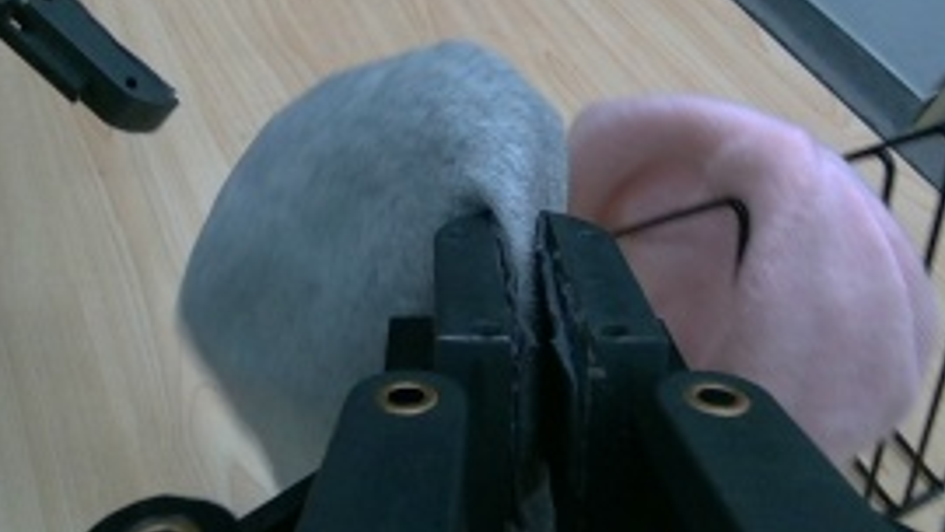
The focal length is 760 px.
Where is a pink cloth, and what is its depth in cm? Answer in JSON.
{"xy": [806, 320], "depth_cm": 21.6}
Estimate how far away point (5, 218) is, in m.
0.39
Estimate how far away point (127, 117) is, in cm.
19.8
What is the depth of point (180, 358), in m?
0.36
